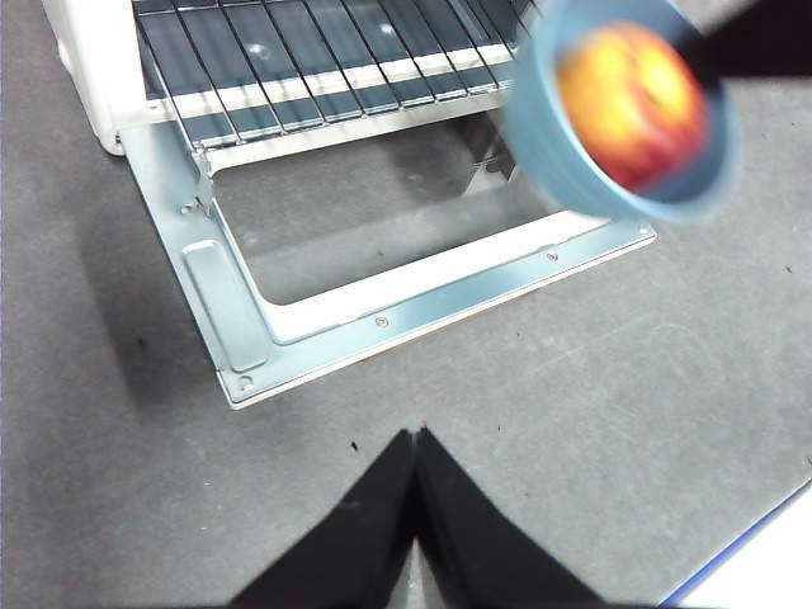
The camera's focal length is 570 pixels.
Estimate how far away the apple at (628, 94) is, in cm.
24.6
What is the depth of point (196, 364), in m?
0.312
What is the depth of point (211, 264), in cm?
29.2
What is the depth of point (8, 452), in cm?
26.9
